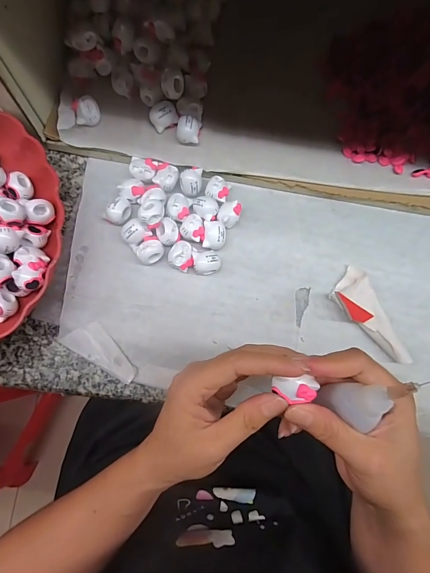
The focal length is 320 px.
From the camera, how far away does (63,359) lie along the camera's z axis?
28.6 centimetres

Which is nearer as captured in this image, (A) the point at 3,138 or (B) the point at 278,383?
(B) the point at 278,383

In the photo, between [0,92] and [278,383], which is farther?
[0,92]

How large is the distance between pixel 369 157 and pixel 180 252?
21.8cm

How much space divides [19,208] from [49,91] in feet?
0.42

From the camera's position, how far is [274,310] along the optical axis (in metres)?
0.30

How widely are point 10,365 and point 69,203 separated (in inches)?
6.27

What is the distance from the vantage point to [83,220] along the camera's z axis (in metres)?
0.31

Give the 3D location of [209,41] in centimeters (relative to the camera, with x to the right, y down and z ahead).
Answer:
(-0.6, -26.0, 34.4)

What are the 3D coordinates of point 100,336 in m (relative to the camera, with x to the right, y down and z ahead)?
(-0.101, 0.044, 0.286)

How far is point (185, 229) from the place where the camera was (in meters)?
0.30

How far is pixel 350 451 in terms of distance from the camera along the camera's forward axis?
0.18m

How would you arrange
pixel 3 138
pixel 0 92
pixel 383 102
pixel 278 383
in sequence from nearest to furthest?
pixel 278 383 → pixel 0 92 → pixel 3 138 → pixel 383 102

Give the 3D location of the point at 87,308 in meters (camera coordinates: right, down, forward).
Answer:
(-0.115, 0.020, 0.292)

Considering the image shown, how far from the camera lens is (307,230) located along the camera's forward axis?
0.33 m

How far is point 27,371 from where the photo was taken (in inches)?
11.14

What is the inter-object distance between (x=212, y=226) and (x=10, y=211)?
0.17 m

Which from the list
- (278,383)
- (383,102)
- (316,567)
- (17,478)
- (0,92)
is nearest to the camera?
(278,383)

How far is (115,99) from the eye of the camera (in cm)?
32.6

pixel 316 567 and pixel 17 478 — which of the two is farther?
pixel 17 478

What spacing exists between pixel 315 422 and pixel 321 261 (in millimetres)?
177

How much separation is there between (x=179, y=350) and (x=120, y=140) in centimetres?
21.3

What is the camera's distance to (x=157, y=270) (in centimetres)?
30.8
